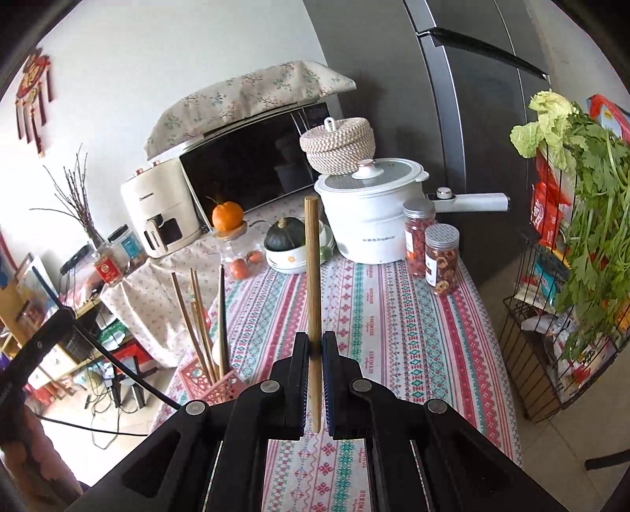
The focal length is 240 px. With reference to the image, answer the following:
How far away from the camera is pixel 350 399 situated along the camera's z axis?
2.90 inches

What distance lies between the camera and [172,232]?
66.1cm

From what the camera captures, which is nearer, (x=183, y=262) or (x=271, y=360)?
(x=271, y=360)

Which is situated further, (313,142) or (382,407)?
(313,142)

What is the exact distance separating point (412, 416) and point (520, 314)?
525 millimetres

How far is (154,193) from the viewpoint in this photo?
1.908 ft

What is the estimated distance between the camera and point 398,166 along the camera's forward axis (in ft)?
1.524

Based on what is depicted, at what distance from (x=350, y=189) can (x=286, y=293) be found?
256mm

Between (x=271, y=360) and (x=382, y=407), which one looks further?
(x=271, y=360)

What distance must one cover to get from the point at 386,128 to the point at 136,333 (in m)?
1.157

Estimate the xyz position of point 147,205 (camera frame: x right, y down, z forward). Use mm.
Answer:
(-518, -219, 586)

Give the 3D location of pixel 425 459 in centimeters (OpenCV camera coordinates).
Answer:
(3.2, 5.4, 5.2)

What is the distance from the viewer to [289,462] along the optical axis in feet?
0.813

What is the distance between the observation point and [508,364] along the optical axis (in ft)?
1.409

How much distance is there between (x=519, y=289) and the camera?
1.274ft

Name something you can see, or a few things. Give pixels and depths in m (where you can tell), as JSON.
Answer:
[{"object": "wooden chopstick", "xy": [312, 276]}, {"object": "white pot", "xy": [370, 221], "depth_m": 0.432}]

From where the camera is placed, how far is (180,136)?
0.457 meters

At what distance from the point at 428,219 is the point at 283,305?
0.325m
